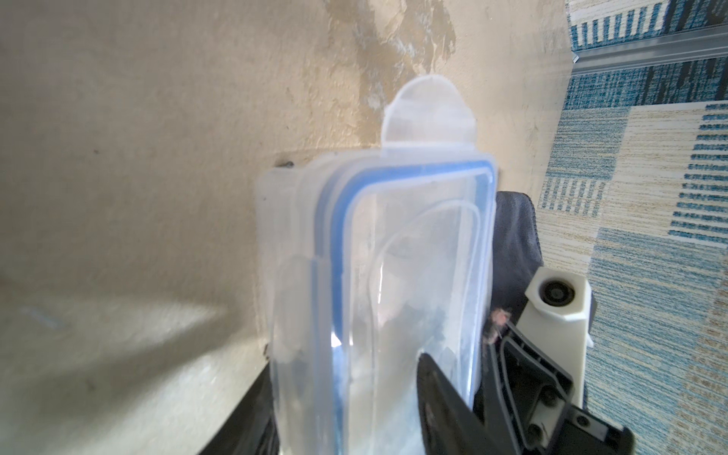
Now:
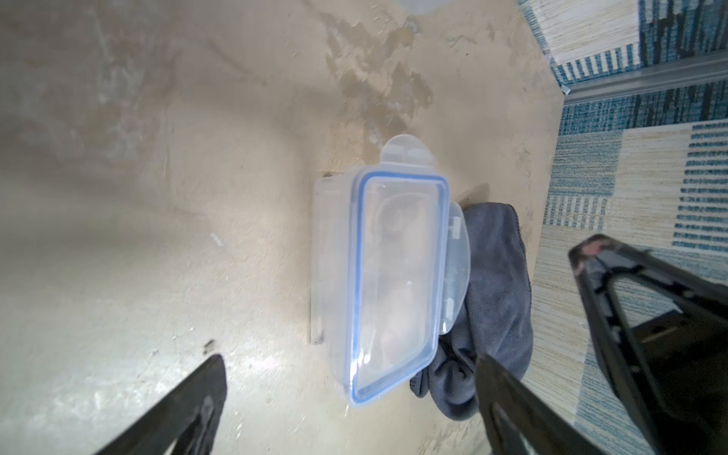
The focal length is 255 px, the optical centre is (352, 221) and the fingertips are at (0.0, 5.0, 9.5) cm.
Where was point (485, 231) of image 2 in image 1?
[501, 229]
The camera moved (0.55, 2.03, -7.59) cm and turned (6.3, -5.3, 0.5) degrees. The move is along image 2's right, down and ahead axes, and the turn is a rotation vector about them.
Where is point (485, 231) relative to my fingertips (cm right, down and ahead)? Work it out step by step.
Same point in image 1: (501, 229)
Lens distortion: small
Corrected for the turn = (501, 229) rotated by (-6.3, 5.3, -0.5) degrees = (536, 257)
Shift in x = 536 - 485 = 51 px
Pixels from centre = 536 - 352 = 184 px
Depth = (focal length × move right - pixels from centre × move ahead) / shift = (255 × 0.55 - 184 × (-7.59)) / 51 = (140.25 - (-1396.56)) / 51 = 1536.81 / 51 = 30.1 cm
Right of the camera = (x - centre x) × depth / focal length = (485 - 352) × 30.1 / 255 = 15.7 cm
Down from the camera = (y - centre y) × depth / focal length = (231 - 221) × 30.1 / 255 = 1.2 cm
Offset = (right, down, depth) - fingertips = (15.7, 1.2, 30.1) - (0.0, 5.0, 9.5) = (15.7, -3.8, 20.6) cm
Between the fingers? no
